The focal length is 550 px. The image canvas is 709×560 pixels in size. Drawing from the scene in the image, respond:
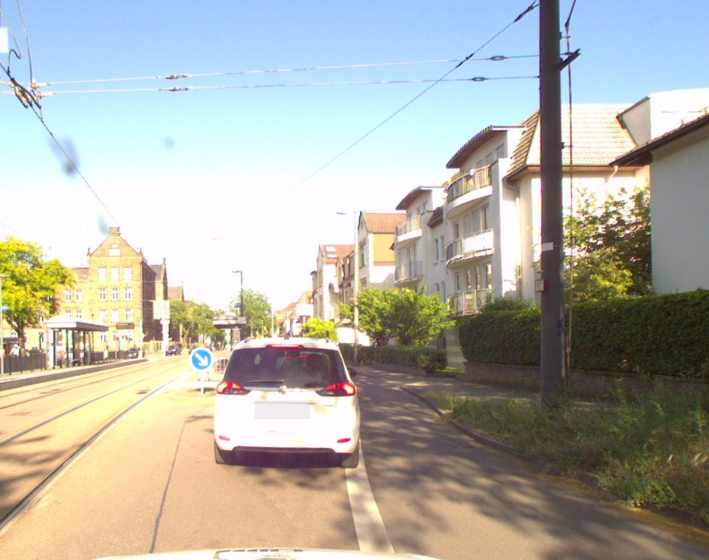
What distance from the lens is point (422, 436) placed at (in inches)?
368

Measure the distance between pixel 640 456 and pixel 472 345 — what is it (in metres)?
13.3

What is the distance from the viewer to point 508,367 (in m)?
17.2

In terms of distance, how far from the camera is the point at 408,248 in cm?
3997

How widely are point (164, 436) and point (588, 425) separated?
612 cm

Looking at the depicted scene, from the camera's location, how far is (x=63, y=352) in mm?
31391

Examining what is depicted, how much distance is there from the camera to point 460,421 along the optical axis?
1062cm

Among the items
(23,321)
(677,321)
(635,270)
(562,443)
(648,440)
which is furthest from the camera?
(23,321)

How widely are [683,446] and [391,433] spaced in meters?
4.57

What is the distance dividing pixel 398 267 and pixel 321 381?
117ft

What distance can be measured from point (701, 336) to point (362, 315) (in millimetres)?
25520

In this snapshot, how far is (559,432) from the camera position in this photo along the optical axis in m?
7.81

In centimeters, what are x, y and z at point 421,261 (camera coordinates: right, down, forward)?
(393, -102, 3728)

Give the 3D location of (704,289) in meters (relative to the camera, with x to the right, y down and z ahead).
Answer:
(6.02, 0.25, 11.14)

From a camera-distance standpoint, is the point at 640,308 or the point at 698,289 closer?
the point at 698,289

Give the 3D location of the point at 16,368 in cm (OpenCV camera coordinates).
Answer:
(-1652, 417, 2389)

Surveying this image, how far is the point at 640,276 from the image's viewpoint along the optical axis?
20202 millimetres

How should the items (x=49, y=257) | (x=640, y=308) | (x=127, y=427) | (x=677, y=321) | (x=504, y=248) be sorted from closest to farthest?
(x=127, y=427) → (x=677, y=321) → (x=640, y=308) → (x=504, y=248) → (x=49, y=257)

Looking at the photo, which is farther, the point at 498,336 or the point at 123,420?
the point at 498,336

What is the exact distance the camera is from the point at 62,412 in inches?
455

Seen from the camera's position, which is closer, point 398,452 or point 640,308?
point 398,452

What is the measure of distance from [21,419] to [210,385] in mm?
7146

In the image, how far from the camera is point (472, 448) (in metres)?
8.42
